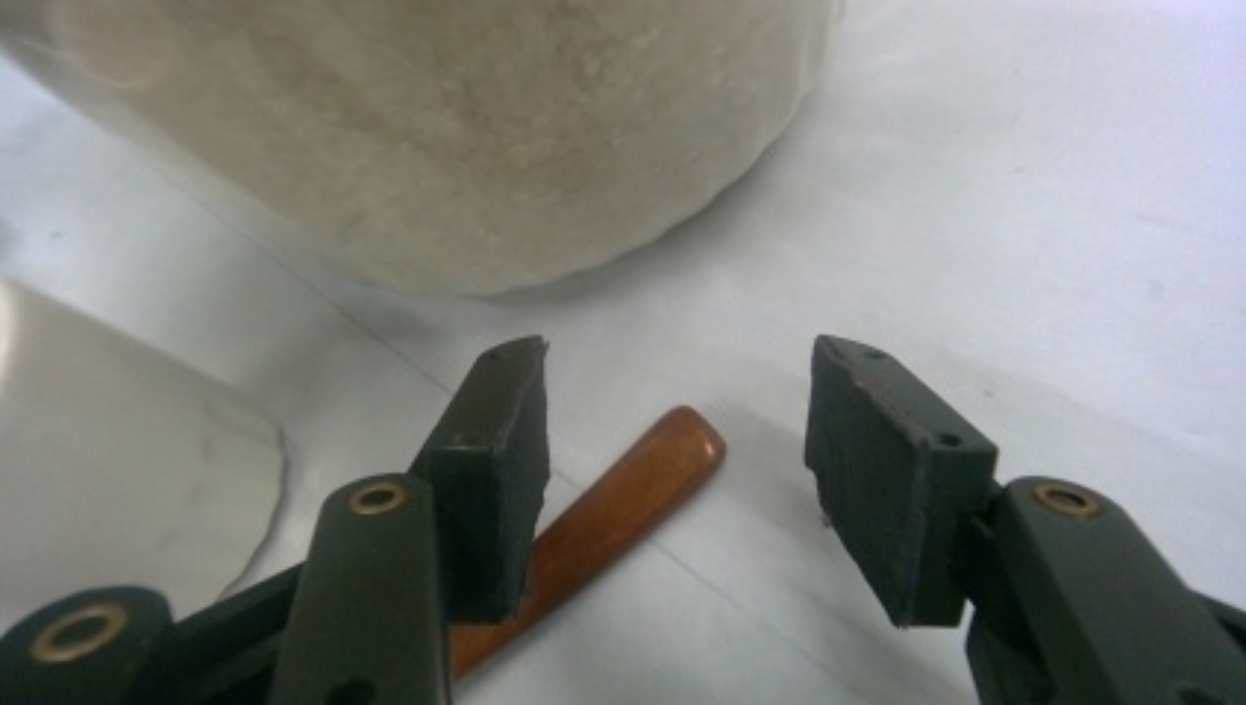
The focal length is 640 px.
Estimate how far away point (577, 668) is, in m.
0.123
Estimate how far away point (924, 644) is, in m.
0.109
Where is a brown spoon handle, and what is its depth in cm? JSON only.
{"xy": [662, 468], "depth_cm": 12.9}
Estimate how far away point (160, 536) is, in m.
0.128
